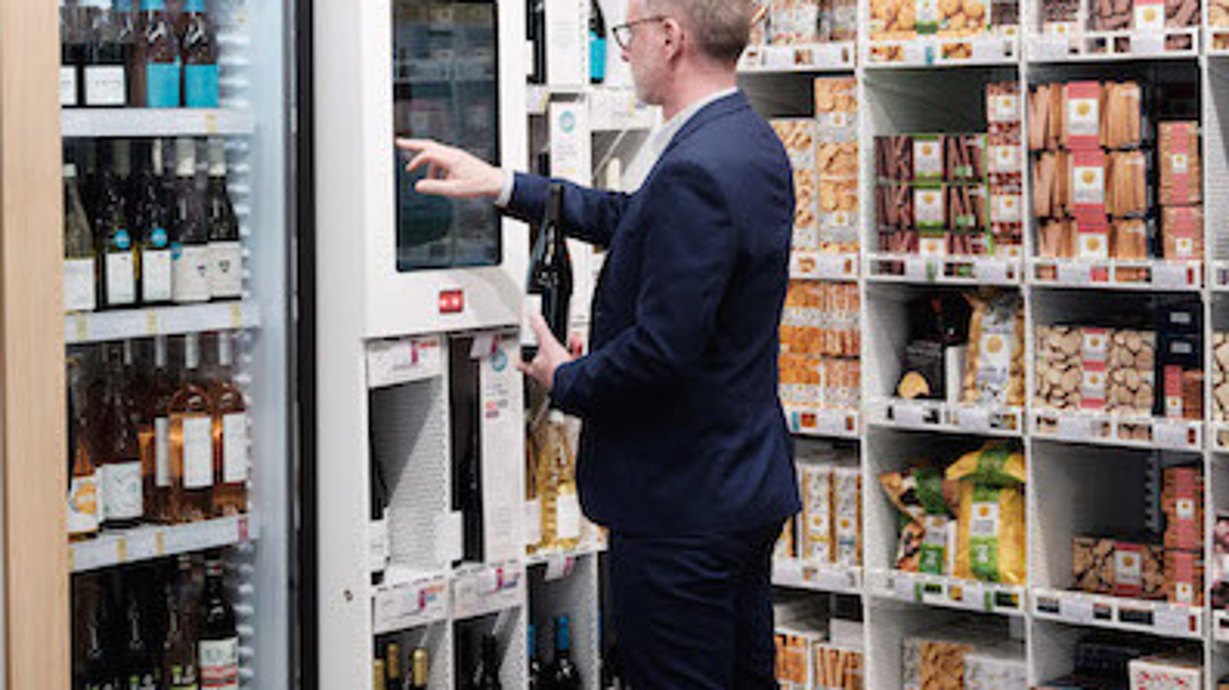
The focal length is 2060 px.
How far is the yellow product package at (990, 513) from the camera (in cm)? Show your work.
Endpoints: (989, 443), (989, 582)
Physical span ≈ 34.7 cm
Apparent span = 582 − 443 = 139 px
Depth = focal length × physical span ÷ apparent span = 2060 × 34.7 ÷ 139 = 514.3 cm
